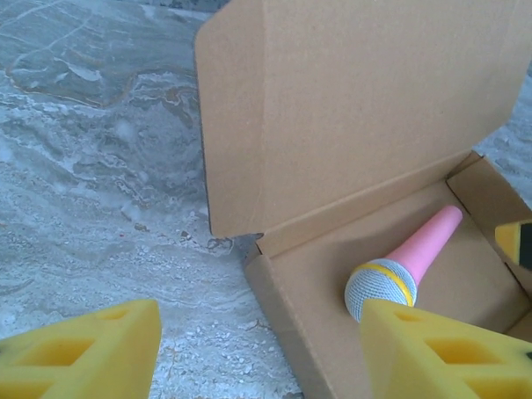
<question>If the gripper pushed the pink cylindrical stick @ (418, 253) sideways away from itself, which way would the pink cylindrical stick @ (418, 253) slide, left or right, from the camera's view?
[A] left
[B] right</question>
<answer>B</answer>
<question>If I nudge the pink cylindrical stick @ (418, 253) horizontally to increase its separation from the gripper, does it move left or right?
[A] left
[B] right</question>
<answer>B</answer>
